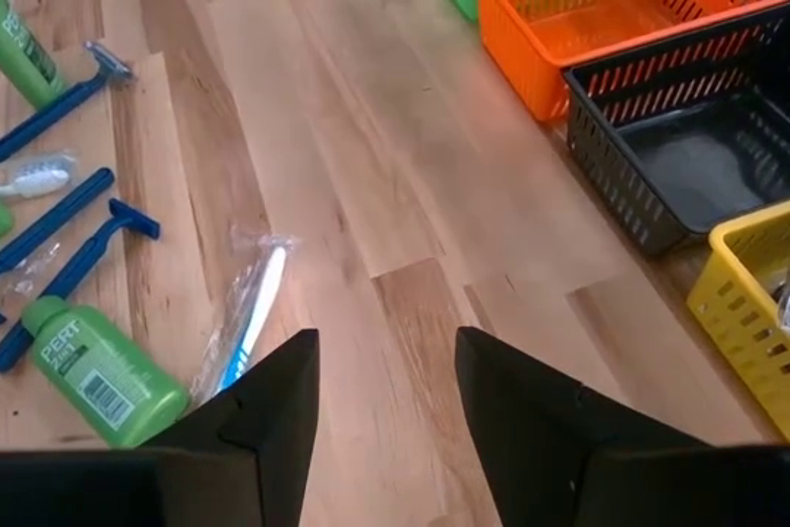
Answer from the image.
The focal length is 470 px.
**Question:** teleop check: sideways distance from claw to the yellow bin at pixel (752, 240)? Round it.
**Answer:** Right 0.16 metres.

**Question:** Looking at the image, does the toothbrush at pixel (271, 280) sit to the right of the end effector? Reply YES or NO.
**Answer:** NO.

**Question:** What's the distance to the green bottle at pixel (128, 395) from the camera position? Round it.
**Answer:** About 0.21 metres.

**Question:** In the wrist view, how should the gripper be shifted to sit in line with the orange bin at pixel (590, 24)? Round it.
**Answer:** Right 0.16 metres, up 0.10 metres.

